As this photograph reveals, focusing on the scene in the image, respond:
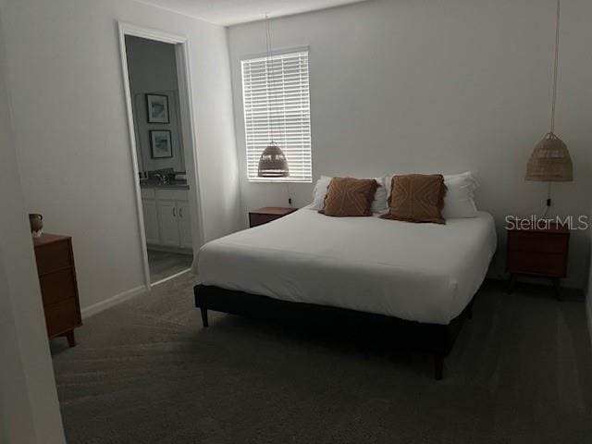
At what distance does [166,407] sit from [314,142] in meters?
3.21

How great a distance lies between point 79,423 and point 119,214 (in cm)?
201

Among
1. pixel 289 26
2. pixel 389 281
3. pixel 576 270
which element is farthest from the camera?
pixel 289 26

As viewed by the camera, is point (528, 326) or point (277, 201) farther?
point (277, 201)

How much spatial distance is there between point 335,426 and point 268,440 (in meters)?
0.33

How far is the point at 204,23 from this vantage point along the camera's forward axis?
4.73 meters

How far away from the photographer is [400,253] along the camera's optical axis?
2.81m

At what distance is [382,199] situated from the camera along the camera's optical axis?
4.18m

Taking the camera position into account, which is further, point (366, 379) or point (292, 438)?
point (366, 379)

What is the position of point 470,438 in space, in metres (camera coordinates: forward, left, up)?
(2.05, -0.81, -1.01)

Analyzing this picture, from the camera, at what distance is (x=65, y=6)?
10.9ft

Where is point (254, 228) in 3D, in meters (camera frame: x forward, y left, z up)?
(3.71, 0.35, -0.06)

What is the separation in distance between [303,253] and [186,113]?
2473 millimetres

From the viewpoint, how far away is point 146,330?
336cm

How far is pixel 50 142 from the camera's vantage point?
3287mm

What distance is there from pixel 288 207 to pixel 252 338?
226 cm

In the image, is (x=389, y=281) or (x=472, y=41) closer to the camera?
(x=389, y=281)

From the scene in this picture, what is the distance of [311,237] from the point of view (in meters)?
3.34

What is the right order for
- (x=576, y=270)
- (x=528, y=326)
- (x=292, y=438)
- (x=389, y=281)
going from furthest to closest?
(x=576, y=270), (x=528, y=326), (x=389, y=281), (x=292, y=438)

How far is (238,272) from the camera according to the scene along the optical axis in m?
3.05

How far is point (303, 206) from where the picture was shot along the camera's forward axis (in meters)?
5.10

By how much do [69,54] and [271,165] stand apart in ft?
6.78

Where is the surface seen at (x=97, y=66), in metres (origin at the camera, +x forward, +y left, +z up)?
(3.61, 1.62, 1.27)
